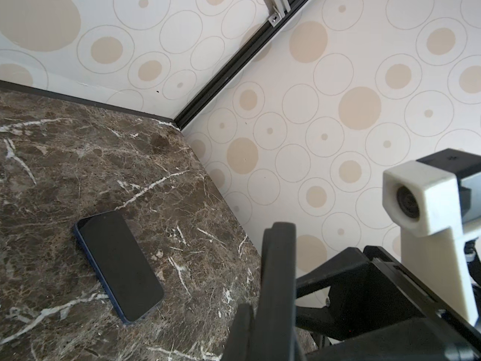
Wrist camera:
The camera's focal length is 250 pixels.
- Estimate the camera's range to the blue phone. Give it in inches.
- 14 inches
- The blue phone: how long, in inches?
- 6 inches
